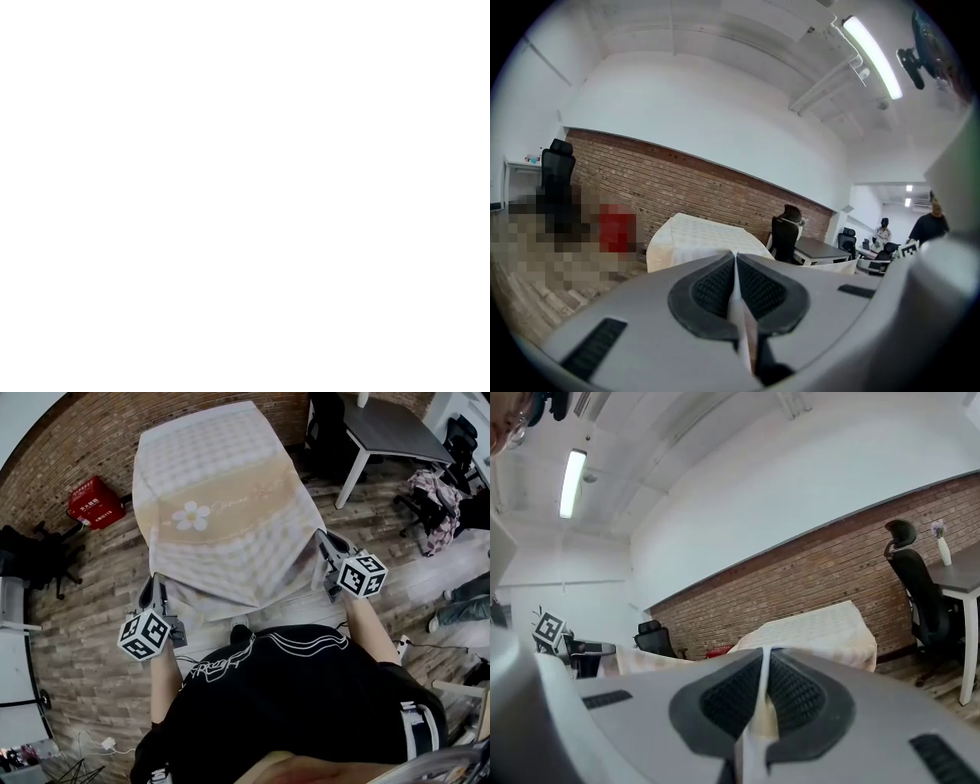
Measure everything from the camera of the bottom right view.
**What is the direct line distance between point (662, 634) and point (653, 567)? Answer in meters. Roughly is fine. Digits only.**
1.2

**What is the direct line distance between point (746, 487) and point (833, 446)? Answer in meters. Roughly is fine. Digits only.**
1.0

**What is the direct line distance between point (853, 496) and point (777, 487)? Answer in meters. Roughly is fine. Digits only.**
0.7

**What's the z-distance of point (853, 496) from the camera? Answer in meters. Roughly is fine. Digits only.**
0.9

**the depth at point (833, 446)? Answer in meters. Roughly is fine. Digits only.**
0.9

